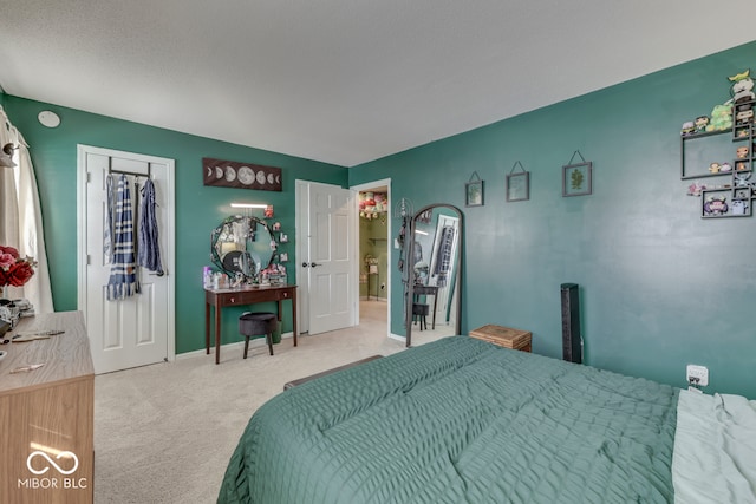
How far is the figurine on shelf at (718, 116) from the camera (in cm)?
202.5
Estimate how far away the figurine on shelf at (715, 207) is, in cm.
206.1
